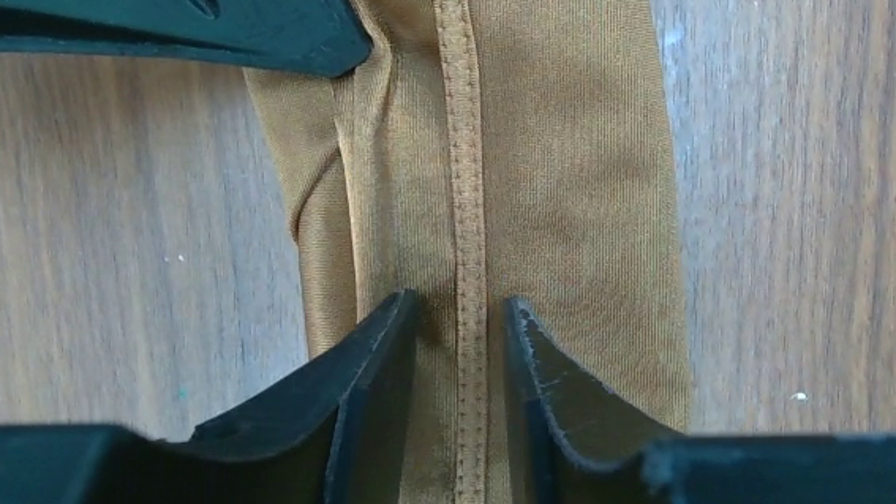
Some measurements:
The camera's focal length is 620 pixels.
Q1. How far does the TCP still need to travel forward to reach the level of the cloth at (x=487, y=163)?
A1. 2.5 cm in the pointing direction.

Q2. What lateral offset separates the cloth from the gripper's fingertips?
A2. Should be 0.7 cm right.

